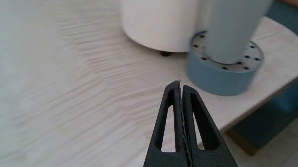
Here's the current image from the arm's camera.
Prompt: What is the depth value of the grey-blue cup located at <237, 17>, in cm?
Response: 26.1

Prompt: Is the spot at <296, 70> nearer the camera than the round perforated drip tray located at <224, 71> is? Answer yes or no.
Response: no

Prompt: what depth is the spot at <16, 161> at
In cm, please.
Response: 23.9

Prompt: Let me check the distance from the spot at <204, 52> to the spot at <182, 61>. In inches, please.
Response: 2.7

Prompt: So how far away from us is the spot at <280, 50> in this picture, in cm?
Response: 43.5

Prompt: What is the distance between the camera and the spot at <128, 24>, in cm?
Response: 40.0

